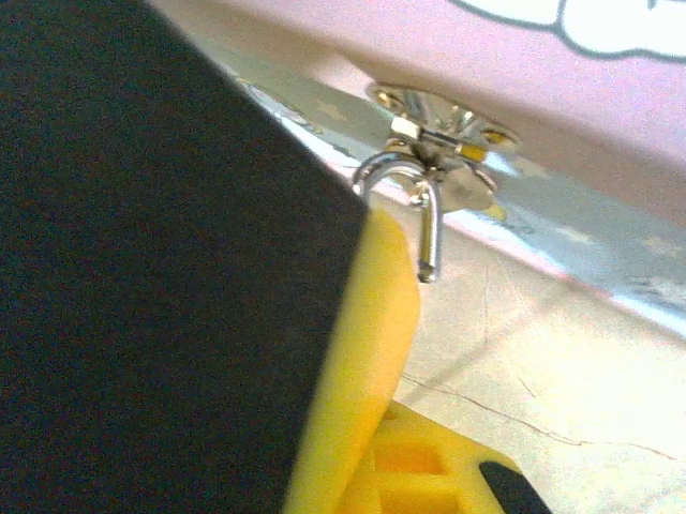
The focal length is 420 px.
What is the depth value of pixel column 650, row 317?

Around 10.9 centimetres.

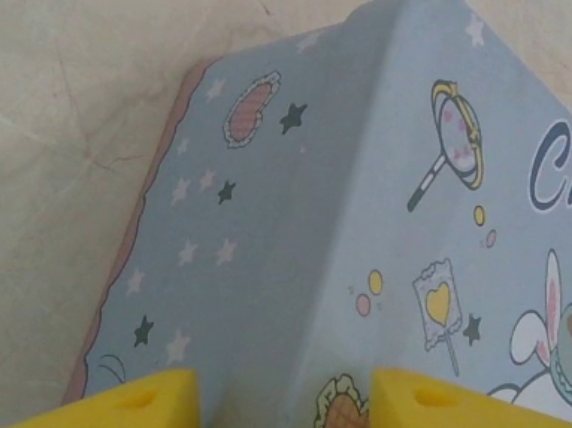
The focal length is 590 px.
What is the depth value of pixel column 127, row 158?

Around 14.6 centimetres.

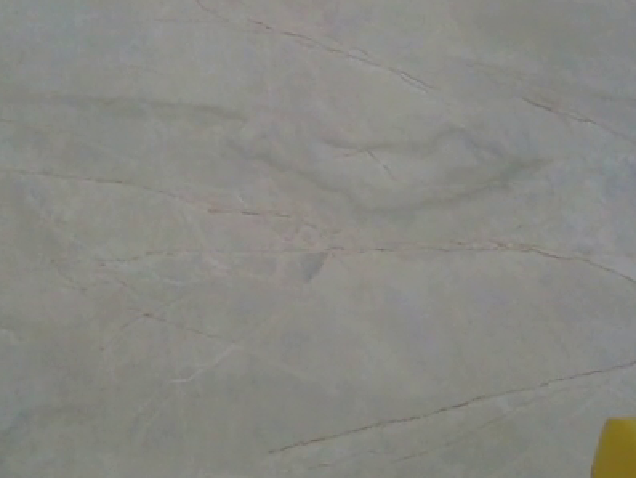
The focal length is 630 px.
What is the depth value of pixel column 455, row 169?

Around 20.3 centimetres.

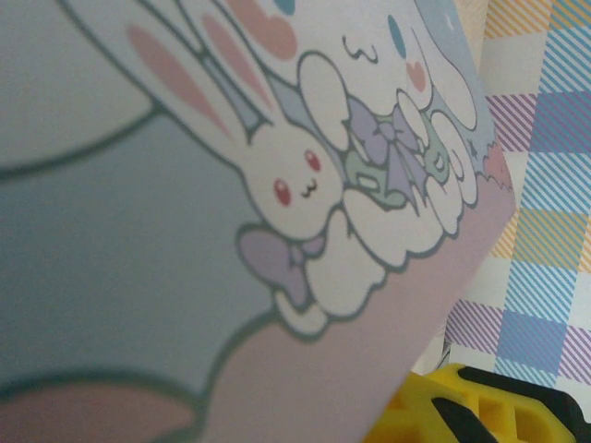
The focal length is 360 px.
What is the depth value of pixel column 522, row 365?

Around 61.0 centimetres.

